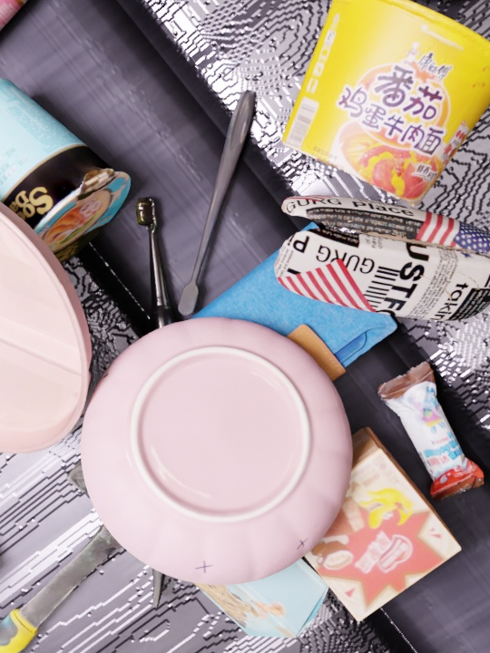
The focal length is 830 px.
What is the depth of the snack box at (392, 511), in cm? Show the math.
Edge pixels: (352, 435), (452, 557)
Real size ~ 11.8 cm
Size in the image = sqrt((452 - 352)**2 + (557 - 435)**2) = 158 px
Distance = focal length * real size / size in the image = 830 * 11.8 / 158 = 62.0 cm
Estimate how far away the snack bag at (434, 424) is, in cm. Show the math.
Edge pixels: (401, 374), (460, 492)
Real size ~ 10.1 cm
Size in the image = sqrt((460 - 401)**2 + (492 - 374)**2) = 132 px
Distance = focal length * real size / size in the image = 830 * 10.1 / 132 = 63.5 cm
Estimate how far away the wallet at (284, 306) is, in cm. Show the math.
Edge pixels: (195, 315), (397, 325)
Real size ~ 15.6 cm
Size in the image = sqrt((397 - 195)**2 + (325 - 315)**2) = 202 px
Distance = focal length * real size / size in the image = 830 * 15.6 / 202 = 64.1 cm
